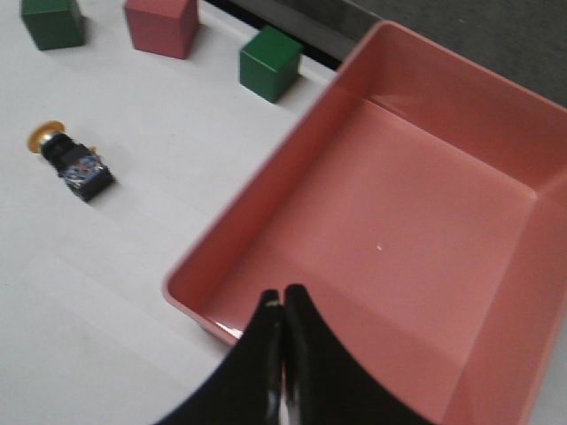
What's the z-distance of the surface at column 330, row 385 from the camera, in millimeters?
70 mm
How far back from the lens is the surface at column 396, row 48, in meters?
0.415 m
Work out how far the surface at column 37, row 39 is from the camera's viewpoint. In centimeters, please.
46.8 cm
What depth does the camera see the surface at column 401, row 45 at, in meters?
0.411 m
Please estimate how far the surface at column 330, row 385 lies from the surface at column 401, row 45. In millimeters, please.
398 mm
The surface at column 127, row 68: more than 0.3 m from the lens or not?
yes
